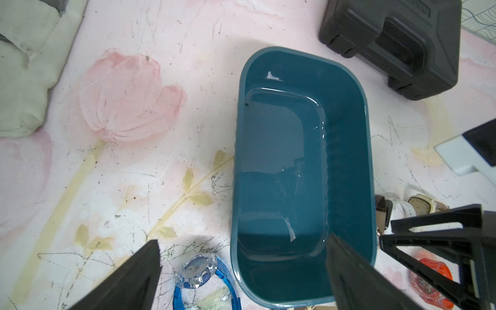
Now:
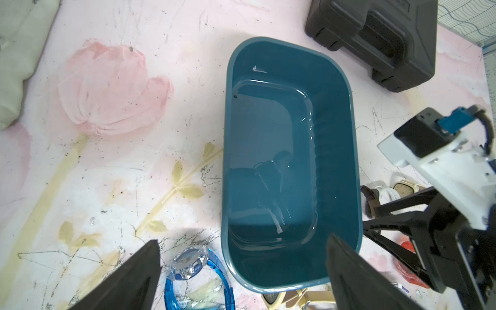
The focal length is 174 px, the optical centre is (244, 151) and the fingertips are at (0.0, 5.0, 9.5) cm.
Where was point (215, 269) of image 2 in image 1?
[223, 278]
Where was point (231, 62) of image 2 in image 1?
[244, 71]
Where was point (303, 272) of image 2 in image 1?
[312, 288]
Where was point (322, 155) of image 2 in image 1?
[335, 164]
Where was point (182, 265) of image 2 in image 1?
[191, 273]
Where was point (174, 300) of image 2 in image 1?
[182, 307]
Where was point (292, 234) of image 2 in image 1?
[301, 246]
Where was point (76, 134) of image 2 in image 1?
[93, 140]
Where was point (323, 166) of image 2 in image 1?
[335, 176]
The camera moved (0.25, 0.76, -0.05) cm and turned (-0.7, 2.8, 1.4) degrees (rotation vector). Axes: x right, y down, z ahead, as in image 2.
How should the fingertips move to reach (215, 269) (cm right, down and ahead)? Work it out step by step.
Match in image 1: (223, 278)
Lens distortion: small
With the camera's turn undone = (223, 278) rotated by (0.7, -2.8, -1.4) degrees = (218, 276)
Disparity in y = 276 - 269 = 7 px, too small to triangulate
Estimated depth: about 18.3 cm
Right of the camera: about -3.1 cm
Down from the camera: about 11.6 cm
Offset = (right, down, depth) - fingertips = (-3.1, 11.6, 18.3) - (0.0, 5.0, 9.5) = (-3.1, 6.6, 8.8) cm
Between the fingers? no
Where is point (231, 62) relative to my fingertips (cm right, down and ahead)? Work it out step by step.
Match in image 1: (244, 71)
Lens distortion: small
With the camera's turn undone = (244, 71) rotated by (0.7, -2.8, -1.4) degrees = (233, 68)
Disparity in y = 68 - 62 = 6 px, too small to triangulate
Estimated depth: about 17.8 cm
Right of the camera: about -1.4 cm
Down from the camera: about -8.5 cm
Offset = (right, down, depth) - fingertips = (-1.4, -8.5, 17.8) - (0.0, 5.0, 9.5) = (-1.4, -13.5, 8.3) cm
Between the fingers? no
